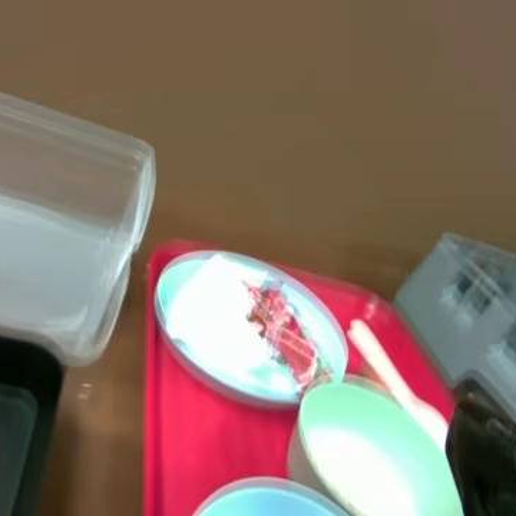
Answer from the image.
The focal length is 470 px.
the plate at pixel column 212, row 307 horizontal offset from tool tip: left 12 millimeters
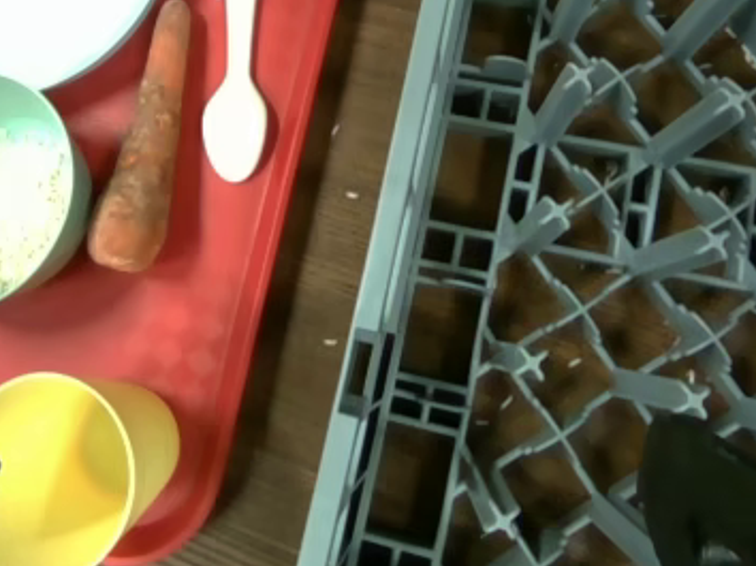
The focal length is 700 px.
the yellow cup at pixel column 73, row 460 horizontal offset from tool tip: left 108 millimeters
